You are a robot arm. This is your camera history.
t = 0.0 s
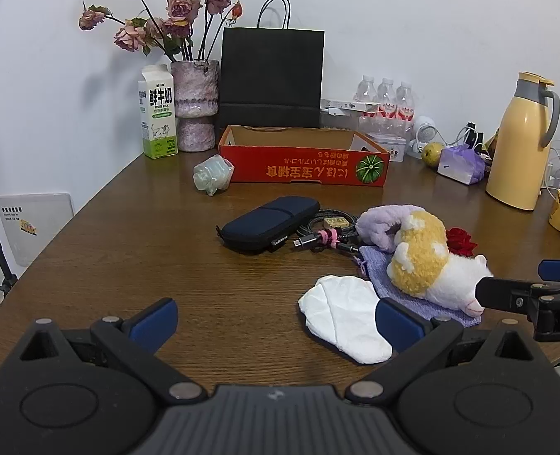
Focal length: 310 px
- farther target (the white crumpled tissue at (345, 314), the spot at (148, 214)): the spot at (148, 214)
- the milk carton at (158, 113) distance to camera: 66.5 cm
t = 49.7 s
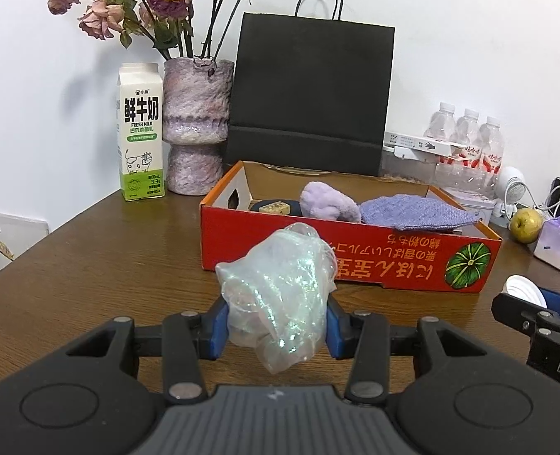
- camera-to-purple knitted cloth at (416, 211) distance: 31.7 cm
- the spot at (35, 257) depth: 28.4 cm
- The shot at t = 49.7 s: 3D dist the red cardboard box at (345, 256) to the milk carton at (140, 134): 37.1 cm
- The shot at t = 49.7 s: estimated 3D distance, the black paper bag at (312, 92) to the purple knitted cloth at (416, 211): 25.8 cm
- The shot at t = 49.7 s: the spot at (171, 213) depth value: 44.6 cm
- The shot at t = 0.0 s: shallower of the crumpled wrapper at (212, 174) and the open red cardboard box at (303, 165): the crumpled wrapper
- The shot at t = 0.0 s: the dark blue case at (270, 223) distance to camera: 36.2 cm
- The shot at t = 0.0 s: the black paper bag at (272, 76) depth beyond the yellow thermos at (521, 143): 19.3 cm
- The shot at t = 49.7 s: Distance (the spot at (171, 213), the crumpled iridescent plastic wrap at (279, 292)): 36.4 cm
